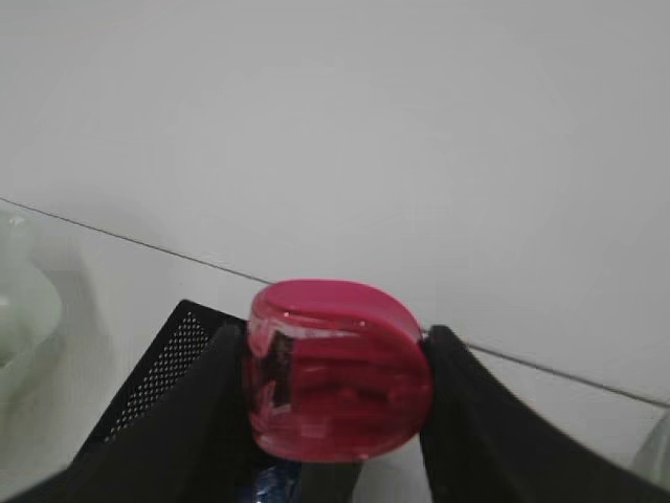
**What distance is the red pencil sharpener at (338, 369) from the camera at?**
10.5 cm

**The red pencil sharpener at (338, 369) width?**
3.6 cm

